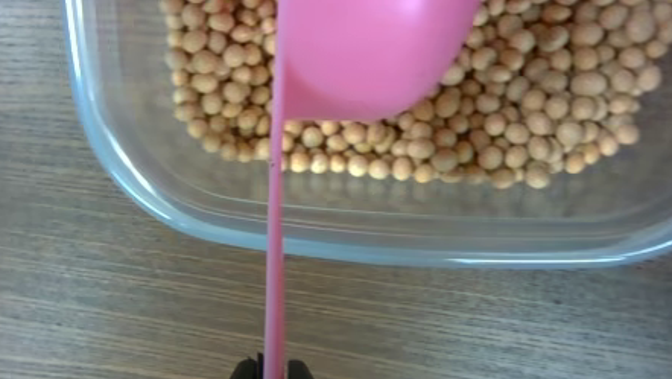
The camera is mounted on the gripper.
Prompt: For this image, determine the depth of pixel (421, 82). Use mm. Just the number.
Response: 126

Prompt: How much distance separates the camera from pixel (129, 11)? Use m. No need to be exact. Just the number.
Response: 0.12

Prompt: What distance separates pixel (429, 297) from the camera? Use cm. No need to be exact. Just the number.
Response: 21

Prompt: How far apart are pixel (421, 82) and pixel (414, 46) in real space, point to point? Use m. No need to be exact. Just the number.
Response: 0.01

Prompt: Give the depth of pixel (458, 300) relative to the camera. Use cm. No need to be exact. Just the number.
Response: 21

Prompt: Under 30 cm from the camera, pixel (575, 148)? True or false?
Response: true

